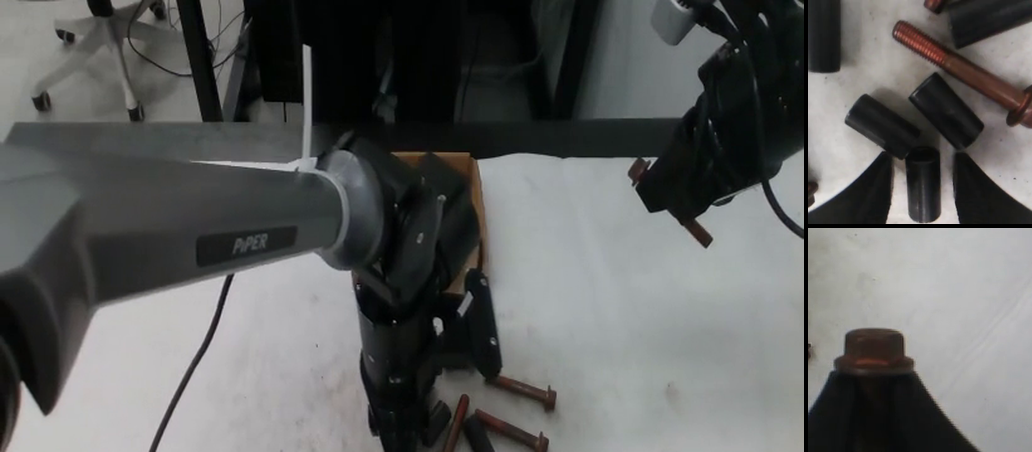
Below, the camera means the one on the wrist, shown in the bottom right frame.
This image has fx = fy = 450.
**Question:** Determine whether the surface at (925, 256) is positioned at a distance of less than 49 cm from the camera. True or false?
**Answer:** True

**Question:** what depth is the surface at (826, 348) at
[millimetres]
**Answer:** Approx. 326 mm

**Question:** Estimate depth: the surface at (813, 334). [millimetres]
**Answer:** Approx. 326 mm

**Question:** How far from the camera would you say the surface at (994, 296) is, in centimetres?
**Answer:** Approx. 34.2 cm

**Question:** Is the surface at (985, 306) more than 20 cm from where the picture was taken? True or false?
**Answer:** True

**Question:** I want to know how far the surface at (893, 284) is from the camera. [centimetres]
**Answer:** Approx. 33.4 cm

